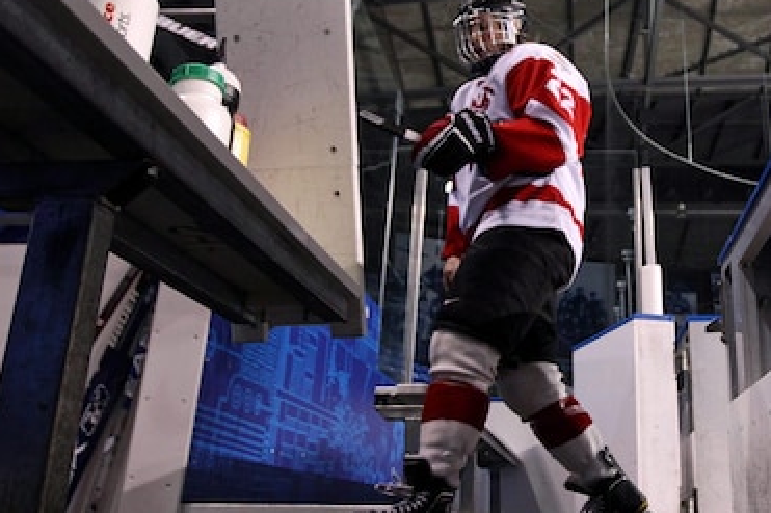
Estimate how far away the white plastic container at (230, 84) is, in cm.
98.3
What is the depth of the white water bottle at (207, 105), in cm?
91.7
